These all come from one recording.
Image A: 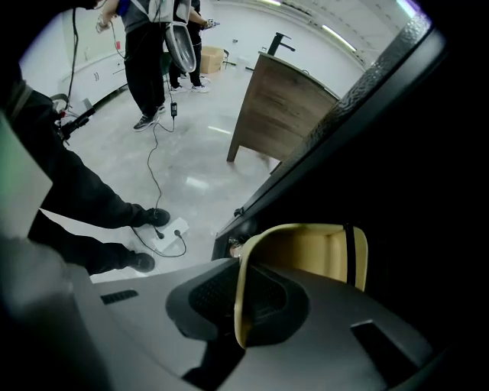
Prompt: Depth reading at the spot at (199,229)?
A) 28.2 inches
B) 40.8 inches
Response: A) 28.2 inches

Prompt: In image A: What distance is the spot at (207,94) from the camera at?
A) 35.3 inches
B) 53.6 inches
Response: B) 53.6 inches

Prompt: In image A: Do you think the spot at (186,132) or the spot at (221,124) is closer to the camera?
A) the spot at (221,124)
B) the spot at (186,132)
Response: B) the spot at (186,132)

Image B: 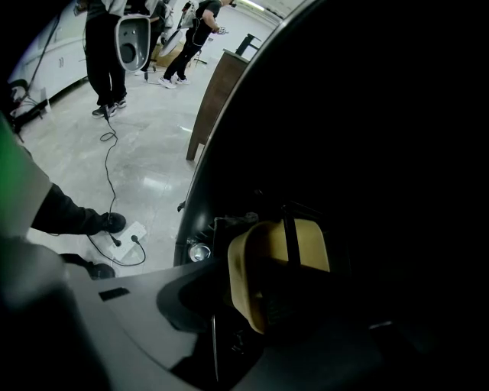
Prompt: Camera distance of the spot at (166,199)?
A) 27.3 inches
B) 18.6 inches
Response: A) 27.3 inches

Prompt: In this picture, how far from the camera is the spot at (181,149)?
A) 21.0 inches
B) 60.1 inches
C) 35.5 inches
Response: C) 35.5 inches

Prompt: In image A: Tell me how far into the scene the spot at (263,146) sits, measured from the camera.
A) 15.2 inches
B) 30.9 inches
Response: B) 30.9 inches

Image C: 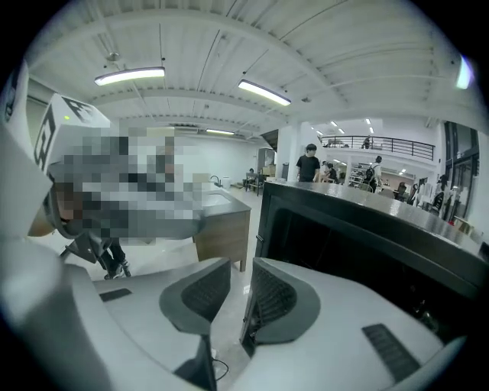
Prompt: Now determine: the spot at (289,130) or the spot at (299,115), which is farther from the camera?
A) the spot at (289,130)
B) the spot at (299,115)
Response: A) the spot at (289,130)

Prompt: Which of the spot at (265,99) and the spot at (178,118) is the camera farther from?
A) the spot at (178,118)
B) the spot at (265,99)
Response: A) the spot at (178,118)

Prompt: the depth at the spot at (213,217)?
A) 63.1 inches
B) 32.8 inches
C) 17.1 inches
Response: B) 32.8 inches

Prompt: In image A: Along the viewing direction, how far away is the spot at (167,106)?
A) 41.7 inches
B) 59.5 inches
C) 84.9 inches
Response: A) 41.7 inches

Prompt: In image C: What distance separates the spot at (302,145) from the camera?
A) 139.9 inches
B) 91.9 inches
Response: A) 139.9 inches

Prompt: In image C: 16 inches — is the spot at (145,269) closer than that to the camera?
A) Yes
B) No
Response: B) No

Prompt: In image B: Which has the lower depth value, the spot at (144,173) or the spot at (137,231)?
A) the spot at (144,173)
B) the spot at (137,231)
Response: B) the spot at (137,231)

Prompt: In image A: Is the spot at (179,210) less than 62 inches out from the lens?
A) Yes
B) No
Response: A) Yes

